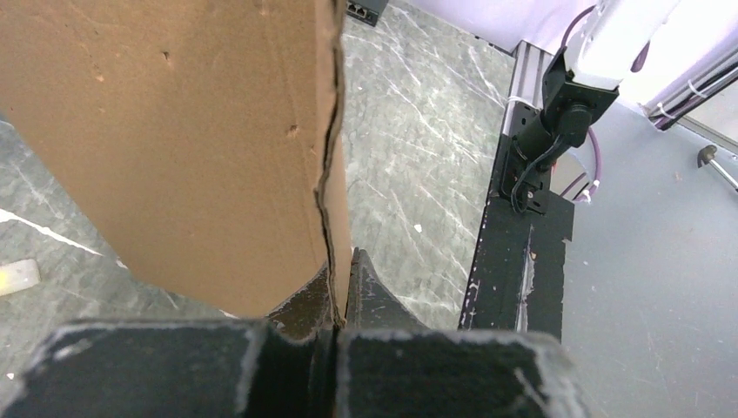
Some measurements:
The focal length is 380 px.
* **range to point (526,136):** 51 cm.
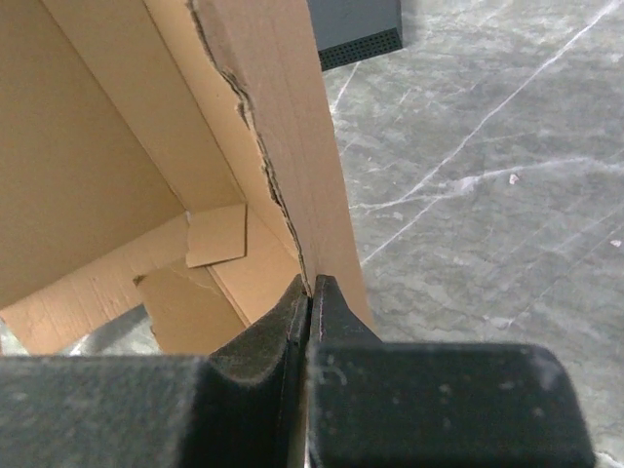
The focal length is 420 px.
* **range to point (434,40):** 38 cm.
